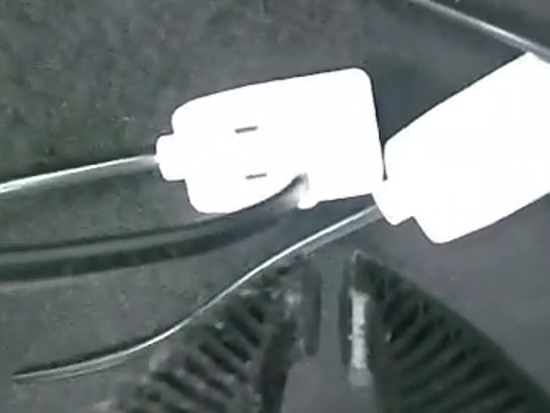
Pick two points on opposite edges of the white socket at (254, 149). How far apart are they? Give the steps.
Actual span ~ 5.6 cm
Endpoints: (158, 165), (377, 130)
Apparent span = sqrt((377 - 158)**2 + (165 - 130)**2) = 222 px
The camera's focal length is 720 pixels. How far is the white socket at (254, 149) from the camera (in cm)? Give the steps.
Depth = focal length * actual span / apparent span = 720 * 5.6 / 222 = 18.2 cm
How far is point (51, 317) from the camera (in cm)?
21.7
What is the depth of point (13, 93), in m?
0.191
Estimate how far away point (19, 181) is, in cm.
19.8
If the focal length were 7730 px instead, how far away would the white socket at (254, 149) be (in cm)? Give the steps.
Depth = focal length * actual span / apparent span = 7730 * 5.6 / 222 = 195.0 cm
